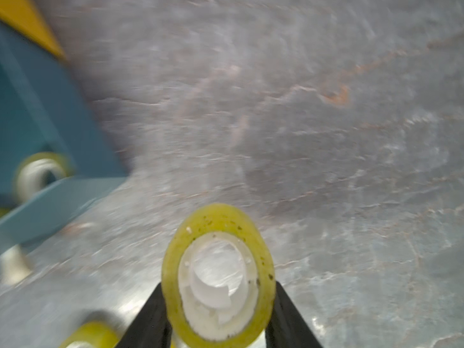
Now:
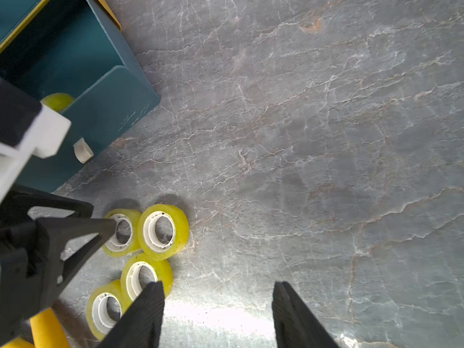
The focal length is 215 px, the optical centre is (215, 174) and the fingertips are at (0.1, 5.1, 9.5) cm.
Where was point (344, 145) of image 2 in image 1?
[369, 262]
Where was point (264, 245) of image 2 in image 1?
out of view
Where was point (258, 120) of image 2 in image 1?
[264, 218]
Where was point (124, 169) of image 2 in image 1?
[83, 267]
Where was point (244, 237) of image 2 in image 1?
out of view
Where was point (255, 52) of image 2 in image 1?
[261, 122]
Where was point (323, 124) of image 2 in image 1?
[346, 233]
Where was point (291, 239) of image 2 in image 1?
out of view
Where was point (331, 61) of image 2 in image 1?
[358, 149]
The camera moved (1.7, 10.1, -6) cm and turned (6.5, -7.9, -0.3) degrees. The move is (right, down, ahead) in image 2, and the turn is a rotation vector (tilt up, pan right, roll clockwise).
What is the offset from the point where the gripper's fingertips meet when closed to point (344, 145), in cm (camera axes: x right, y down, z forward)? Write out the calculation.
Match in image 1: (369, 262)
Lens distortion: small
Without the rotation = (369, 262) rotated by (-6.5, 7.9, 0.3) degrees = (430, 307)
Disparity in y = 307 - 145 = 162 px
Pixels from centre = 307 - 174 = 133 px
Depth = (focal length · move down - pixels from centre · move ahead) / disparity = (215 · 10.1 - 133 · (-6)) / 162 = (2171.5 - (-798)) / 162 = 2969.5 / 162 = 18.3 cm
Right of the camera ≈ 11.0 cm
Down from the camera ≈ -2.3 cm
Offset = (right, down, depth) - fingertips = (11.0, -2.3, 18.3) - (0.1, 5.1, 9.5) = (10.9, -7.4, 8.8) cm
Between the fingers? no
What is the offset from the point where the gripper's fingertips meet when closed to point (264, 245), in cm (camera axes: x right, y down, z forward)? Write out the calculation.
Match in image 1: out of view, so can't triangulate
Estimated depth ≈ 19.6 cm
Right of the camera ≈ 4.5 cm
Down from the camera ≈ 6.1 cm
Offset = (right, down, depth) - fingertips = (4.5, 6.1, 19.6) - (0.1, 5.1, 9.5) = (4.4, 1.0, 10.1) cm
Between the fingers? no
